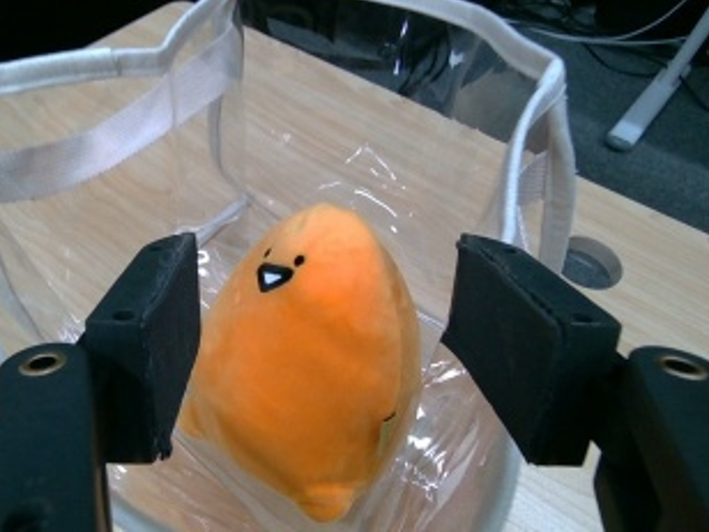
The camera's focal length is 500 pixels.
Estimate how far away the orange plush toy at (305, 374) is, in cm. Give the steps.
Physical size: about 11.8 cm
Opposite edges: (242, 468), (387, 254)
Apparent size = sqrt((387 - 242)^2 + (468 - 254)^2) = 258 px
Distance from the camera = focal length * physical size / apparent size = 500 * 11.8 / 258 = 22.9 cm
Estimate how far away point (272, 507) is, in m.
0.277
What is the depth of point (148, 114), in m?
0.276
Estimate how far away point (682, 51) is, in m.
1.381
